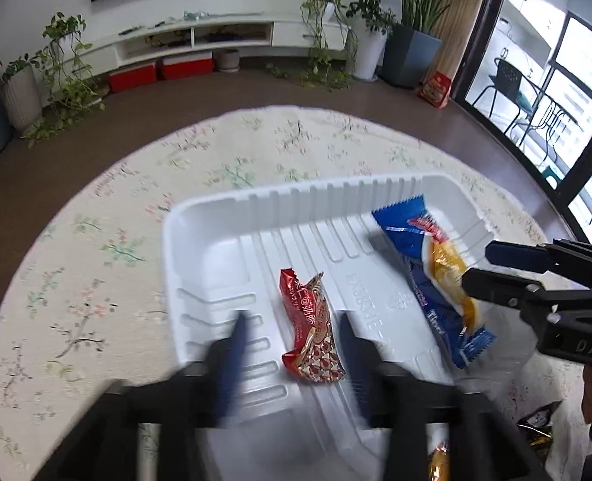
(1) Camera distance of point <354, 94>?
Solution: Estimated at 167.8 centimetres.
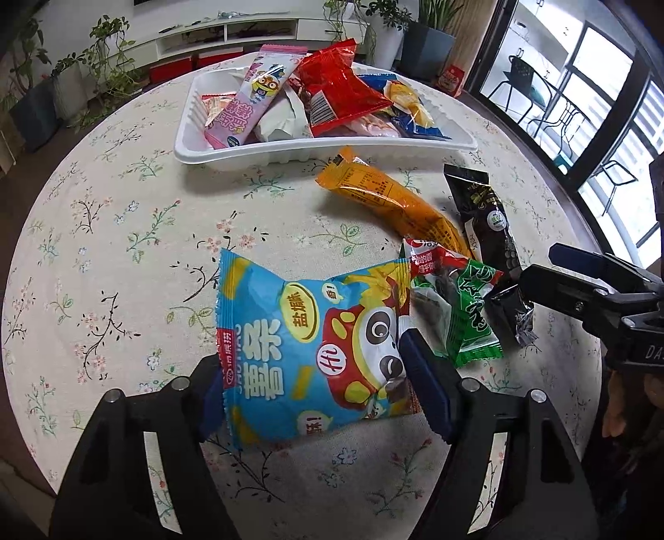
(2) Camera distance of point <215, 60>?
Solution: Estimated at 142.5 centimetres.
